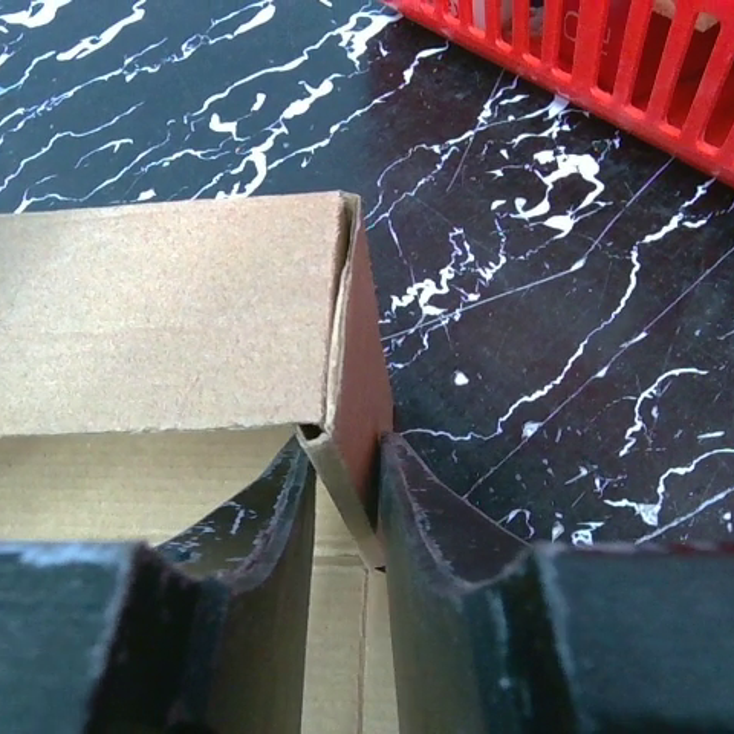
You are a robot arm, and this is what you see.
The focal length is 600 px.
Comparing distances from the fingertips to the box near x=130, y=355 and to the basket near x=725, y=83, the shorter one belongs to the box.
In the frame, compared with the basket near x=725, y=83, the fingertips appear lower.
